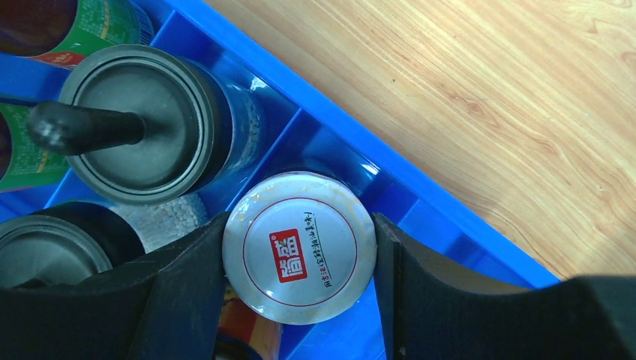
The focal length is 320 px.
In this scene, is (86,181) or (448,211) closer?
(86,181)

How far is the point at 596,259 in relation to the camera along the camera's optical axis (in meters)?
0.250

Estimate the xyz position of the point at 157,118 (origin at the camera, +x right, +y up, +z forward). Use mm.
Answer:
(-58, 22, 119)

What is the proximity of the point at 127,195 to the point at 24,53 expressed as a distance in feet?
0.270

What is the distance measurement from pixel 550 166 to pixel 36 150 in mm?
328

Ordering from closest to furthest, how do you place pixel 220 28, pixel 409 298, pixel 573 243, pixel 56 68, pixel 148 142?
pixel 409 298
pixel 148 142
pixel 220 28
pixel 56 68
pixel 573 243

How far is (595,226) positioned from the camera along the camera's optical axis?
24.6 centimetres

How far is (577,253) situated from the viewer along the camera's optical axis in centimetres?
24.9

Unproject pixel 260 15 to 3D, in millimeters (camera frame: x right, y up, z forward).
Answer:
(-38, 114, 224)

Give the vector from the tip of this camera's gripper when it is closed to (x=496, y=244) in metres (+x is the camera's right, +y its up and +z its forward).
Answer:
(0.096, -0.013, 0.010)

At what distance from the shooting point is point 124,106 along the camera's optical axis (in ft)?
0.388

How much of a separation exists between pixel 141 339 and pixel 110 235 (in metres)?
0.084

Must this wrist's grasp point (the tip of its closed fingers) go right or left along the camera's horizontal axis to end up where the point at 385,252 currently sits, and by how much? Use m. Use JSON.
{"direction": "right", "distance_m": 0.031}

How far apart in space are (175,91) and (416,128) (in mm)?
172

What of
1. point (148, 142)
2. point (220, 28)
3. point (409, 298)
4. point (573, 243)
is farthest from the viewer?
point (573, 243)

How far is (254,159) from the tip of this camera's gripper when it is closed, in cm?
8.5

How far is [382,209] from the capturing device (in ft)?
0.717

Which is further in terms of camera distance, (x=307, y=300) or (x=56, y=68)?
(x=56, y=68)

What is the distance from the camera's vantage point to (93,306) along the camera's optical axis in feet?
0.178

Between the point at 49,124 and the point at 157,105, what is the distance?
39 millimetres

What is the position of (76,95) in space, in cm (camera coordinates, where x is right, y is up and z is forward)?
(-8.9, 3.1, 11.9)

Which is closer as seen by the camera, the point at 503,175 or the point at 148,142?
the point at 148,142

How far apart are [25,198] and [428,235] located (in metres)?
0.304

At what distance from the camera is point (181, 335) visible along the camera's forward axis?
0.293ft

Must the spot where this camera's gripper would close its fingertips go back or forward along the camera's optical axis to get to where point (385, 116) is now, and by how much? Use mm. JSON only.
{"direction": "forward", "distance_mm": 85}

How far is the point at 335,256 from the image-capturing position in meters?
0.125

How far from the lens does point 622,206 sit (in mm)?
243
